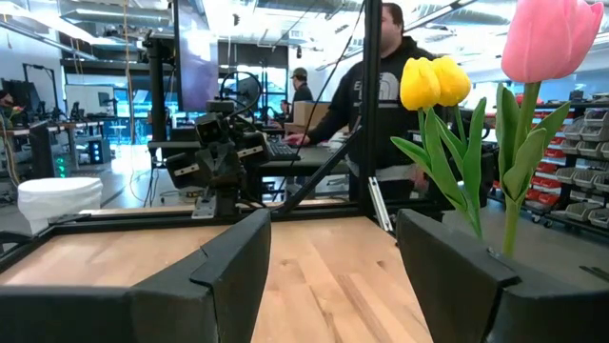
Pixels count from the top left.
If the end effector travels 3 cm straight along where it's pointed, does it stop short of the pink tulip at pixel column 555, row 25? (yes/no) Yes.
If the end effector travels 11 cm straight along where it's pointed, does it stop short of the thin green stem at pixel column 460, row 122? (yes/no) Yes.
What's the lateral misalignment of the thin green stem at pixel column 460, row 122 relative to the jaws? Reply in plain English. The left/right gap between the gripper fingers and the thin green stem at pixel column 460, row 122 measures 5.0 in right.
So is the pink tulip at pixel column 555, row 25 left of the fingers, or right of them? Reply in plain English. To center on the pink tulip at pixel column 555, row 25, the arm must translate right.
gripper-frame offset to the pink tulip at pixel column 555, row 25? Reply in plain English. The fingertips will meet the pink tulip at pixel column 555, row 25 after a gripper-frame move of 4.5 in right, 2.9 in up and 2.9 in forward.
